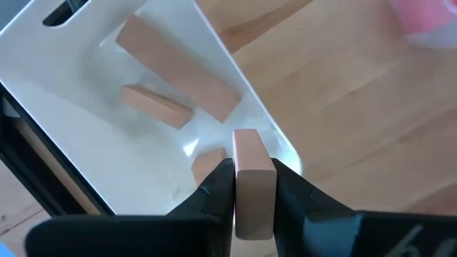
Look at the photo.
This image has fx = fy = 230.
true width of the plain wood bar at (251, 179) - 1.4 cm.
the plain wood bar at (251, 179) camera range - 8.0 cm.
